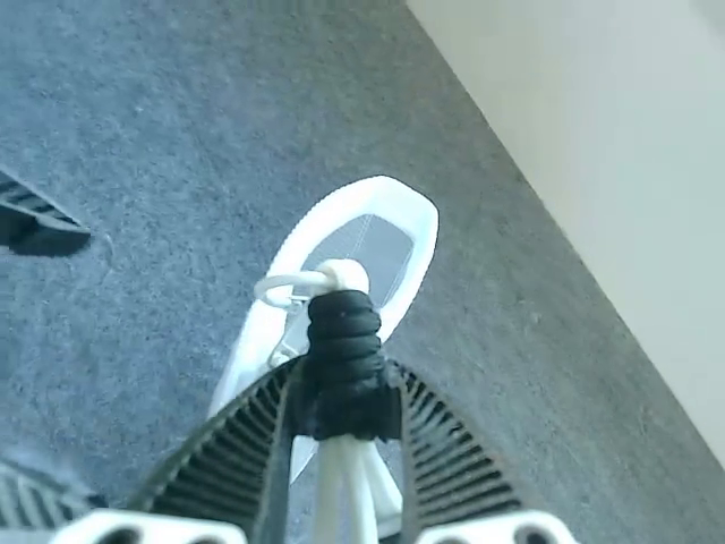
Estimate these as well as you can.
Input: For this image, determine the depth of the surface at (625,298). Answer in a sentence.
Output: The distance from the camera to the surface at (625,298) is 510mm.
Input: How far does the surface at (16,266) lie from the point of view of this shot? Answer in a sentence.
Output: The estimated depth of the surface at (16,266) from the camera is 323mm.
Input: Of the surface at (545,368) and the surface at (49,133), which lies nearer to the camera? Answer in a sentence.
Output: Looking at the surface at (545,368) and the surface at (49,133), the camera sits closer to the surface at (49,133).
